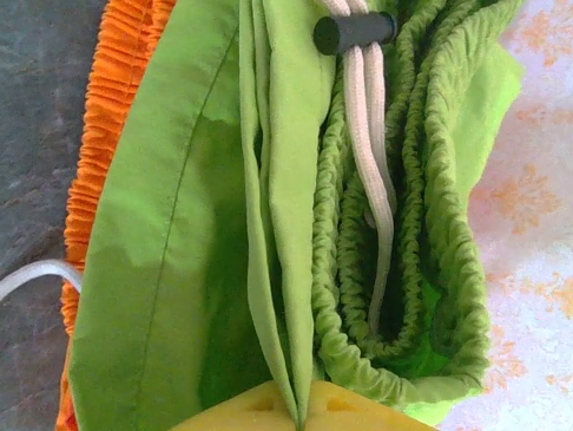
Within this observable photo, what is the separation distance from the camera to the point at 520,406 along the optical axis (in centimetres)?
37.1

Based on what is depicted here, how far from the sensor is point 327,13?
113 millimetres

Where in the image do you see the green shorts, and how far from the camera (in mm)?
(189, 247), 105 mm

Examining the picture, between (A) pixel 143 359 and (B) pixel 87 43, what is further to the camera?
(B) pixel 87 43

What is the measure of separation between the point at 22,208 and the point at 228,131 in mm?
104

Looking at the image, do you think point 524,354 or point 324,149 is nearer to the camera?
point 324,149

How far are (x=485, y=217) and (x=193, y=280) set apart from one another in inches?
14.02

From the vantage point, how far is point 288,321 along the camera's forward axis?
8.5 centimetres

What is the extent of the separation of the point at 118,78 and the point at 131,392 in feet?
0.35

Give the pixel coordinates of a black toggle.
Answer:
[354,32]

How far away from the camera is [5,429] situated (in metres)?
0.17

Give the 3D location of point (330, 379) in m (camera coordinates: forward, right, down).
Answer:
(0.098, 0.010, 0.035)

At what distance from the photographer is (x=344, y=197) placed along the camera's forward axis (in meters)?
0.12

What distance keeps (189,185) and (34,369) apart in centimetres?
12.7

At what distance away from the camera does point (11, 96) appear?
6.36 inches

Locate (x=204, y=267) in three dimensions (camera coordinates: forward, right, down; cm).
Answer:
(10.6, -1.9, 1.2)

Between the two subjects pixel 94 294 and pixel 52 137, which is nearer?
pixel 94 294

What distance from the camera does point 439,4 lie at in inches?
5.66

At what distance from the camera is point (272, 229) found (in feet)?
0.30
